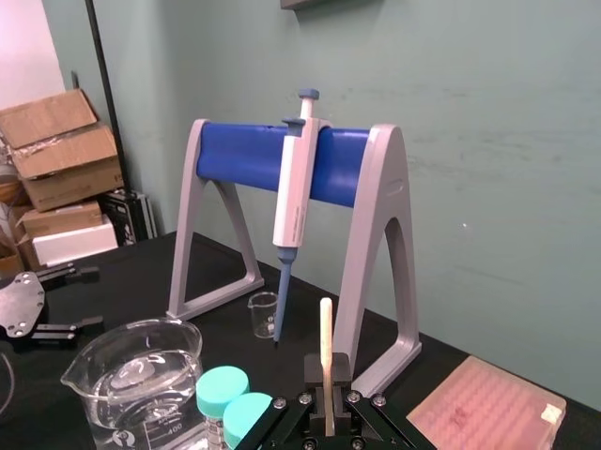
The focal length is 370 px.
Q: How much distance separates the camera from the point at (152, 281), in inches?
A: Around 25.7in.
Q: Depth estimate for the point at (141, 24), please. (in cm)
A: Around 135.4cm.
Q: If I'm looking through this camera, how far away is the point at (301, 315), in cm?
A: Around 53.7cm.
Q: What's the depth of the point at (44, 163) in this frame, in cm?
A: Around 152.9cm.
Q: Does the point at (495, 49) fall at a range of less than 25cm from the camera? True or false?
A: False.
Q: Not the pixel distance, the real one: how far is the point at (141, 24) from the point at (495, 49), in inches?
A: Around 50.6in.
